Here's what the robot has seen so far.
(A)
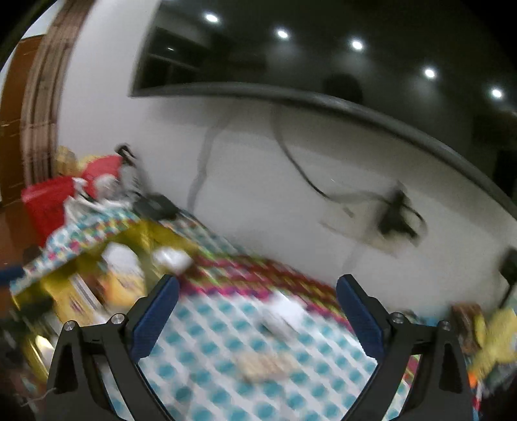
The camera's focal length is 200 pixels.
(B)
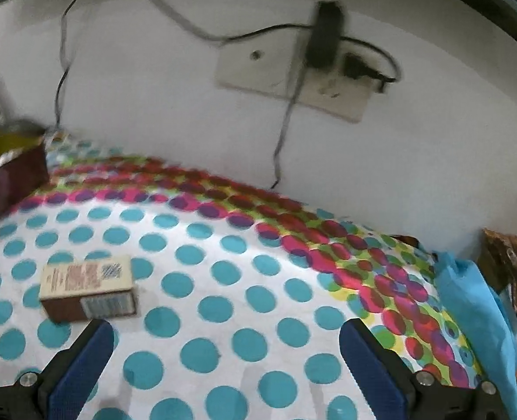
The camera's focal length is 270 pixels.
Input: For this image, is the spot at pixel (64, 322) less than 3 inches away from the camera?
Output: Nope
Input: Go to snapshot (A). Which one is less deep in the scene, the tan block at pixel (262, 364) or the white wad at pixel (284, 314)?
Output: The tan block
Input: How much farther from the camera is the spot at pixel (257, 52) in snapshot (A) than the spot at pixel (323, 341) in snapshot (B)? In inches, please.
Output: 1.7 inches
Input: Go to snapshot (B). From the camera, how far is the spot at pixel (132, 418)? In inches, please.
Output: 3.8 inches
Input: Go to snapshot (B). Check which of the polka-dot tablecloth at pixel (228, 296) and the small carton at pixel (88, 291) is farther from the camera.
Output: The polka-dot tablecloth
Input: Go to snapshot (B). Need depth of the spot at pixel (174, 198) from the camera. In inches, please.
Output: 11.0 inches
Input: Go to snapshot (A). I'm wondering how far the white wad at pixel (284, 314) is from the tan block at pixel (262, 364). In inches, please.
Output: 3.0 inches
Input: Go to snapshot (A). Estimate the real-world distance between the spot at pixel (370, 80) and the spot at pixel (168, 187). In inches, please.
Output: 20.3 inches
